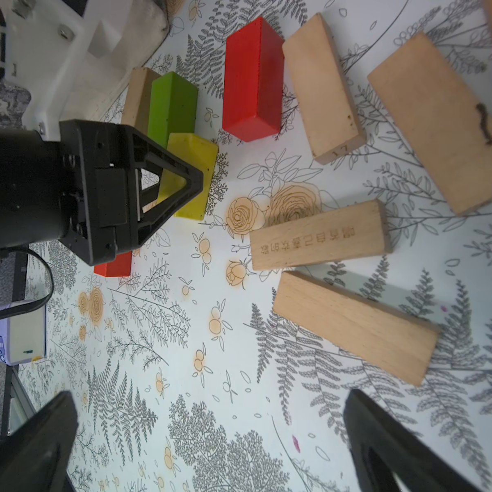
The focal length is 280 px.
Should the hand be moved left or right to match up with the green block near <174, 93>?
left
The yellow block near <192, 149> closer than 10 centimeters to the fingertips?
no
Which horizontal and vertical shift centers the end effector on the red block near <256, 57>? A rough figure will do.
right by 3 centimeters, up by 11 centimeters
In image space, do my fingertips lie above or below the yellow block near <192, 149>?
below
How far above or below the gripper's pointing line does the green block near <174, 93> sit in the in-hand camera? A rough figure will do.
up by 9 centimeters
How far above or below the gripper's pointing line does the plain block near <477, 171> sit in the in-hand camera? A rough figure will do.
up by 6 centimeters
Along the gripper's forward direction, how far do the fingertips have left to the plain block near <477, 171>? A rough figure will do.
~5 centimeters
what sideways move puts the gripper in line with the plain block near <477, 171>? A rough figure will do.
right by 11 centimeters
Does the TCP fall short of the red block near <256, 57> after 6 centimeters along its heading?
yes
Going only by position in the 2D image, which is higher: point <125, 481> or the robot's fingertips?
the robot's fingertips
